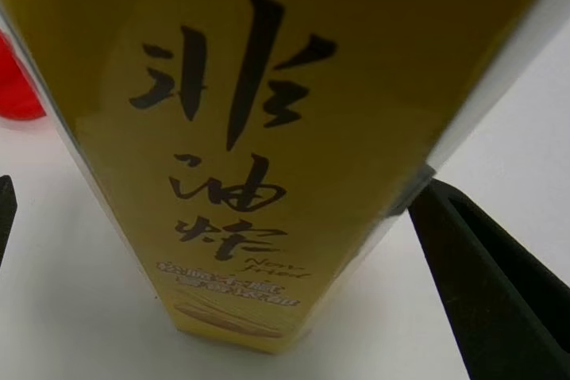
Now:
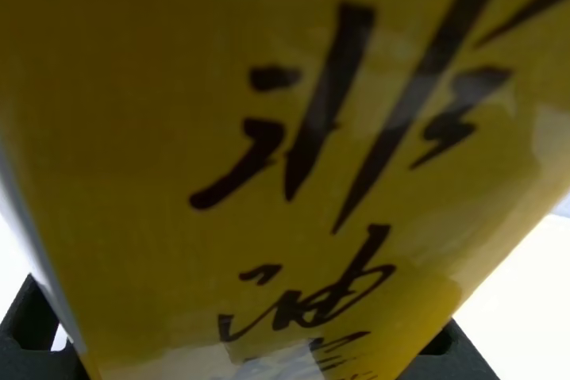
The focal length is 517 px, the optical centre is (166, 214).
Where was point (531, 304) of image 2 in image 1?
out of view
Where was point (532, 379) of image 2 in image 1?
out of view
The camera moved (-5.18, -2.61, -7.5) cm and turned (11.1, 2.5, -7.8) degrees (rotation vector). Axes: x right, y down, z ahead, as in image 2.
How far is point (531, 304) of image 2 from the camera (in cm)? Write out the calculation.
In image 1: out of view, so can't triangulate
Depth ≈ 29.9 cm
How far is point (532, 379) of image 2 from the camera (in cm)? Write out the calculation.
In image 1: out of view, so can't triangulate
Depth ≈ 27.4 cm
